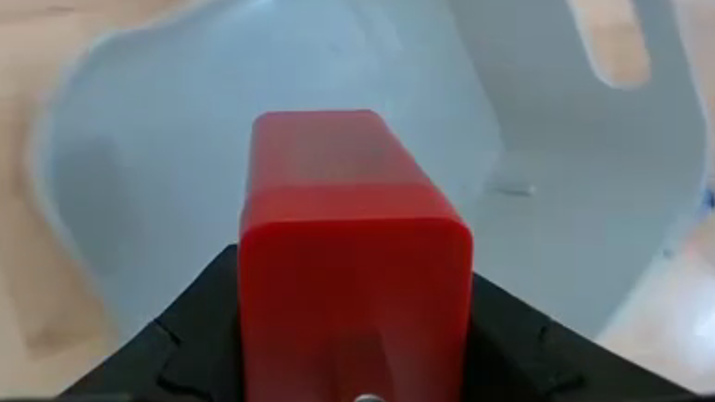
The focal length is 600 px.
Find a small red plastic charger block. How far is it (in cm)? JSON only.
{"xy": [354, 249], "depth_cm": 7.0}
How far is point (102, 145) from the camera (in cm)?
17.9
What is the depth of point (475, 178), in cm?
25.9
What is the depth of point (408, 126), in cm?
24.0
